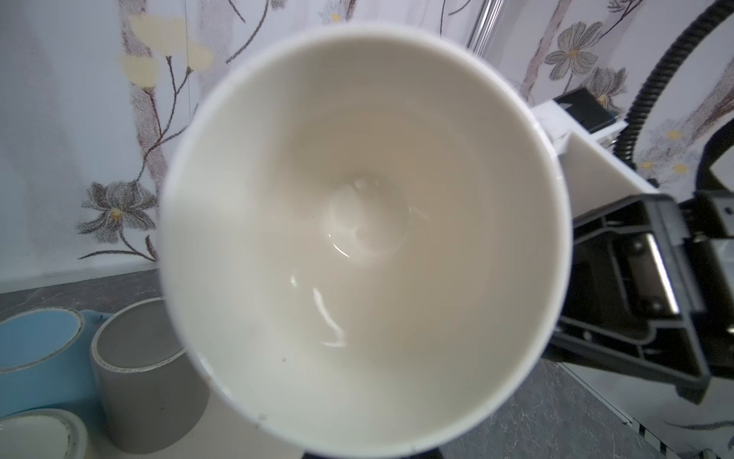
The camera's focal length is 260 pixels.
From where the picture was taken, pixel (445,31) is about 609 mm away.
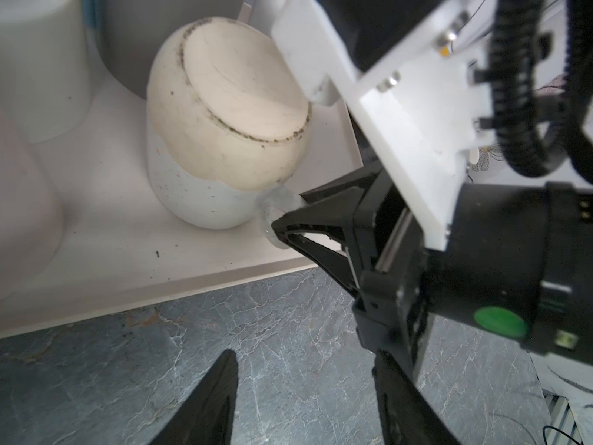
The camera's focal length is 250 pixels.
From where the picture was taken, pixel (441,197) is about 83 mm away.
